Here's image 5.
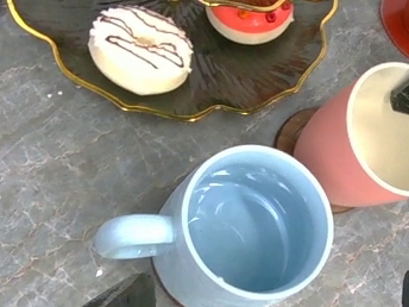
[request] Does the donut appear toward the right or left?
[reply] left
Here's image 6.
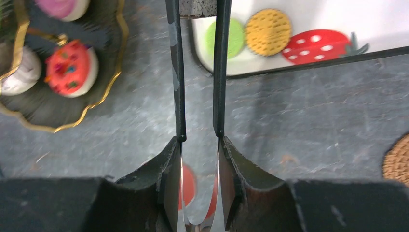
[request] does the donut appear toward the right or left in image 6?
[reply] left
